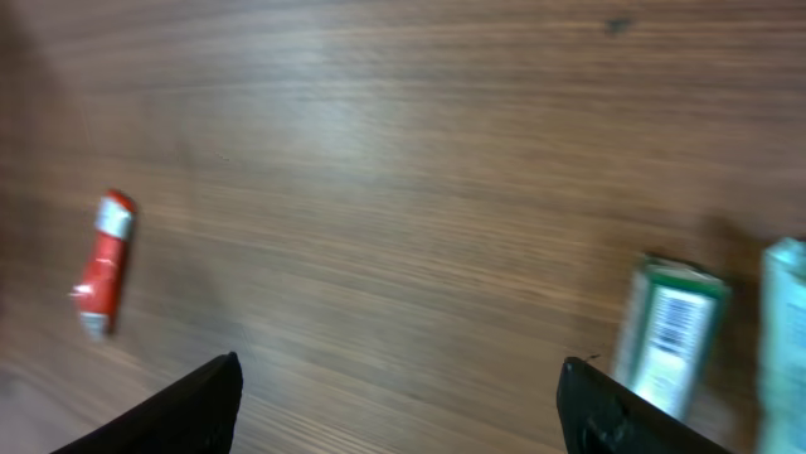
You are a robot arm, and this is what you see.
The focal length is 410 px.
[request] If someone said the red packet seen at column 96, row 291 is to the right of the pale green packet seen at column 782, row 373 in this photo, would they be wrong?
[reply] Yes.
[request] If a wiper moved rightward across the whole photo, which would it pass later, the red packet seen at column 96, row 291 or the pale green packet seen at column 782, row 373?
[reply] The pale green packet.
